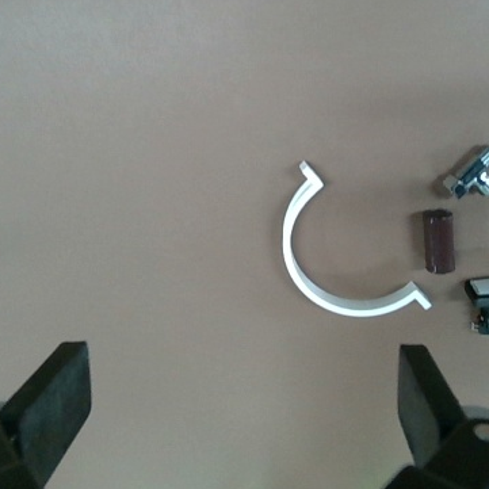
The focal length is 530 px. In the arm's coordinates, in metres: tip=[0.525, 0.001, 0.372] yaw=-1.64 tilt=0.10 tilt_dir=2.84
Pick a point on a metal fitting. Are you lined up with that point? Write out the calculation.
Metal fitting: pixel (473, 175)
Spot straight below the gripper: (275, 166)
Error right in the picture ≈ 0.194 m
Error up in the picture ≈ -0.008 m
Picture right, in the arm's axes = (cos(yaw), sin(yaw)) = (cos(-1.64), sin(-1.64)) = (-0.069, -0.998)
Picture up, in the arm's axes = (-sin(yaw), cos(yaw)) = (0.998, -0.069)
Move = error right · picture right + error up · picture up = 0.194 · (-0.069, -0.998) + (-0.008) · (0.998, -0.069) = (-0.021, -0.193) m
Target = tip + move = (0.525, 0.001) + (-0.021, -0.193) = (0.504, -0.192) m
Length of the move = √((-0.021)² + (-0.193)²) = 0.194 m
Lined up (within 0.02 m)? 0.194 ≥ 0.02, so no
